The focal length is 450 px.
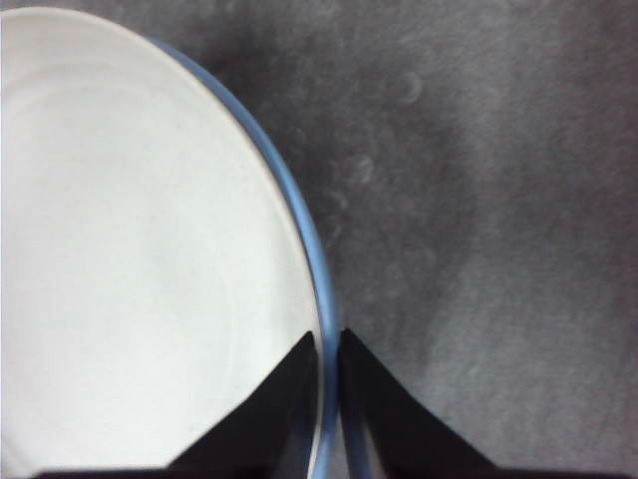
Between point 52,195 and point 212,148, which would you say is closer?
point 212,148

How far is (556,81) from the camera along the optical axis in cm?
19.3

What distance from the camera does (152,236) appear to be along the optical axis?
159 mm

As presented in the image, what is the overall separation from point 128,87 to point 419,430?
0.452 ft

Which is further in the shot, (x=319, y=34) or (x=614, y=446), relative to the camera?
(x=319, y=34)

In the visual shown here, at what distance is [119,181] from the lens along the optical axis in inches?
6.27

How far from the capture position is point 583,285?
182 mm

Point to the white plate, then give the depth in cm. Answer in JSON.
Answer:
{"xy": [130, 248], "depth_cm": 16.2}

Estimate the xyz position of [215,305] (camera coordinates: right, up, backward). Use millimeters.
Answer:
(-38, -23, -153)

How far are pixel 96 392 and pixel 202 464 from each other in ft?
0.426

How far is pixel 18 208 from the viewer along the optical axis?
17.6 centimetres

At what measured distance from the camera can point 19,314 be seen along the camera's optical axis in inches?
7.18

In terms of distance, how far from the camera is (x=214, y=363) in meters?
0.155

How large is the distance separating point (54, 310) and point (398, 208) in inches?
5.83

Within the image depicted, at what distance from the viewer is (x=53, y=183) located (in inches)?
6.64

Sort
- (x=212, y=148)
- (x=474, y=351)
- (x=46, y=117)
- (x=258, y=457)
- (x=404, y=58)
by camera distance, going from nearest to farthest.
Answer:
(x=258, y=457) → (x=212, y=148) → (x=46, y=117) → (x=474, y=351) → (x=404, y=58)

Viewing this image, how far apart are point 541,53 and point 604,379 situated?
0.138m

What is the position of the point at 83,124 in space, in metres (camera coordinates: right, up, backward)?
(-0.086, 0.040, -0.160)
